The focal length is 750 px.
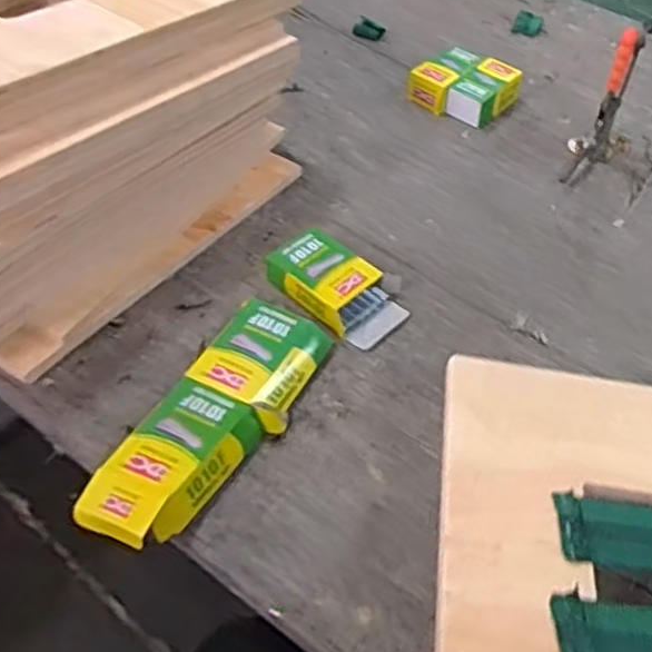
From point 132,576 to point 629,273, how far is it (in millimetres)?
898

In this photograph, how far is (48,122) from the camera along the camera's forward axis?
0.687 m

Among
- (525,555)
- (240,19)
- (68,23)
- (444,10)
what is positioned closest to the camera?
(525,555)

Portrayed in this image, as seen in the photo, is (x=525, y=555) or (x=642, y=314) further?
(x=642, y=314)

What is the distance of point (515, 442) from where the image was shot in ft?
1.876

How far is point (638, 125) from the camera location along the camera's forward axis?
3.612 feet

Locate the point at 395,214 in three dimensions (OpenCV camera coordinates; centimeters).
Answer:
(9.3, -14.8, 96.8)

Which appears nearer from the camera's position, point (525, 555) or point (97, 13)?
point (525, 555)

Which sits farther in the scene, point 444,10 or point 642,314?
point 444,10

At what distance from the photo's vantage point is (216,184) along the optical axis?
3.061ft

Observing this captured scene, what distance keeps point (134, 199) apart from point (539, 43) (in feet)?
2.635

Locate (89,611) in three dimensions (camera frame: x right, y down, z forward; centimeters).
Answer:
(-29.7, 35.6, 119.5)

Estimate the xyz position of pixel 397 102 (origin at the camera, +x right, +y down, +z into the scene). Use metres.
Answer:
(0.111, -0.345, 1.118)

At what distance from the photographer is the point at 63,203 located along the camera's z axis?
74.1 centimetres

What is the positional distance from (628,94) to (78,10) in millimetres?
852

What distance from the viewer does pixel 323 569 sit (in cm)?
69.2

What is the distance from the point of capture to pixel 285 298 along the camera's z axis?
87.4 cm

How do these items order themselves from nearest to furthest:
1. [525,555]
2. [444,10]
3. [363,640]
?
[525,555] → [363,640] → [444,10]

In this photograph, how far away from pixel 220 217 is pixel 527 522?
0.540 meters

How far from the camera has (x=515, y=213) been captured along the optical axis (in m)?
0.967

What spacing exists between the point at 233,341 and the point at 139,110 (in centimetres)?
24.5

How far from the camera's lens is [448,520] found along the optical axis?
0.532 m

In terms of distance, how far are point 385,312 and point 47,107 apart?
393 millimetres
